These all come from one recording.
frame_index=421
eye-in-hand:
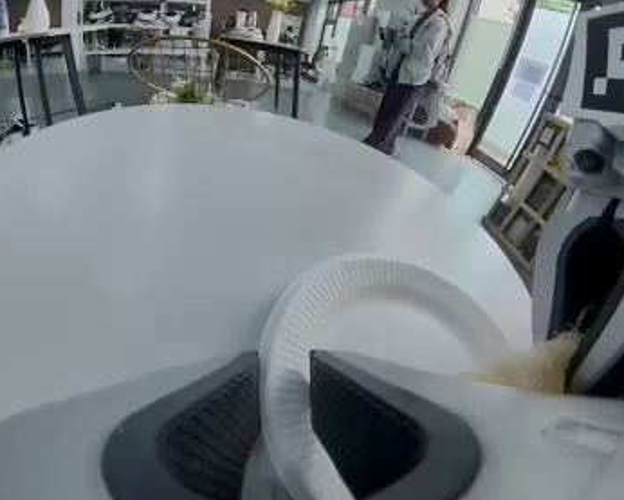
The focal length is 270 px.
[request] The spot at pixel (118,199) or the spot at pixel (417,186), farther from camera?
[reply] the spot at pixel (417,186)
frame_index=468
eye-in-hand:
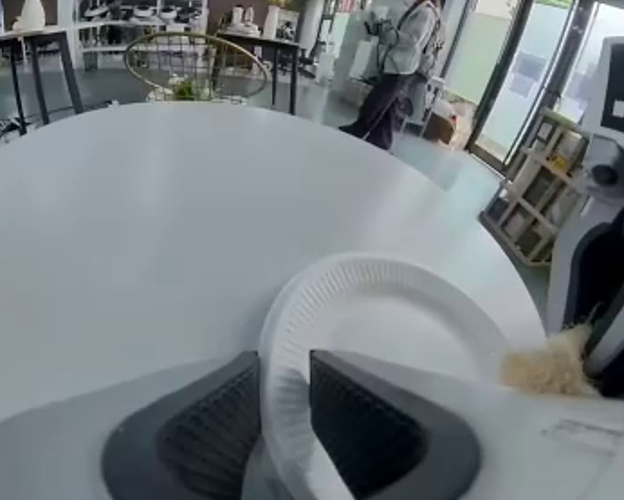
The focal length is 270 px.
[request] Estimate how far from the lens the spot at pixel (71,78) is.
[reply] 95.9 centimeters
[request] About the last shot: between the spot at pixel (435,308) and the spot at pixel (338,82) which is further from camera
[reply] the spot at pixel (338,82)
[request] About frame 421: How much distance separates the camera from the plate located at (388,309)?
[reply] 15.3 centimeters
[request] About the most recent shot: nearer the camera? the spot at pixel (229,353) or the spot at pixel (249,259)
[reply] the spot at pixel (229,353)
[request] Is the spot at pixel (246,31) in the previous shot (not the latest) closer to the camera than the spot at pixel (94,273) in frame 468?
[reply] no
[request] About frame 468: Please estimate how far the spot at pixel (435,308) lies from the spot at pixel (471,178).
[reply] 273.8 centimeters
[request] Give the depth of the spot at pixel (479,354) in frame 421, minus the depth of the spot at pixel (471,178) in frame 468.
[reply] -222.9 centimeters
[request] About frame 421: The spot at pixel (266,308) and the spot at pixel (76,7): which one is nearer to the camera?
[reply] the spot at pixel (266,308)
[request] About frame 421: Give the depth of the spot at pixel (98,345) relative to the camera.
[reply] 9.6 centimeters
